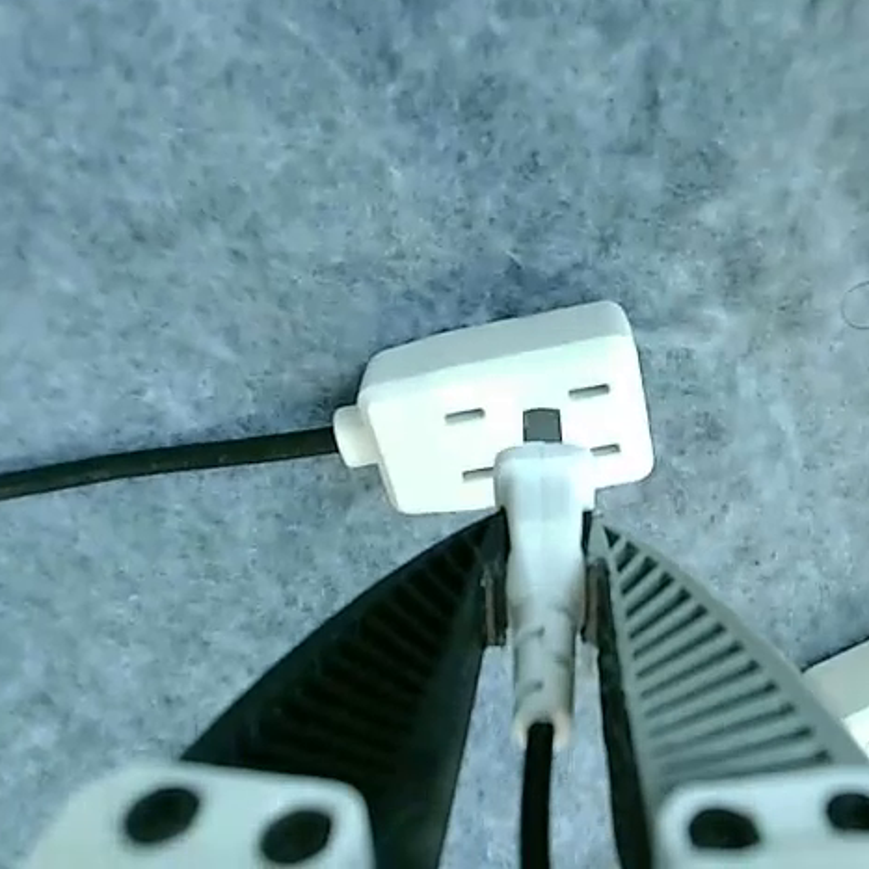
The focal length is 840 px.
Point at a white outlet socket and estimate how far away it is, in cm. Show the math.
Pixel: (499, 408)
Opposite edges: (338, 444), (643, 386)
Size in the image = sqrt((643 - 338)**2 + (444 - 386)**2) = 310 px
Real size ~ 6.4 cm
Distance = focal length * real size / size in the image = 840 * 6.4 / 310 = 17.3 cm
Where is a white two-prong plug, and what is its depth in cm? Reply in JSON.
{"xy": [542, 590], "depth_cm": 12.4}
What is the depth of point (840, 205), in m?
0.18
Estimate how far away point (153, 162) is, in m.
0.15
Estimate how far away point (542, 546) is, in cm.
12.8
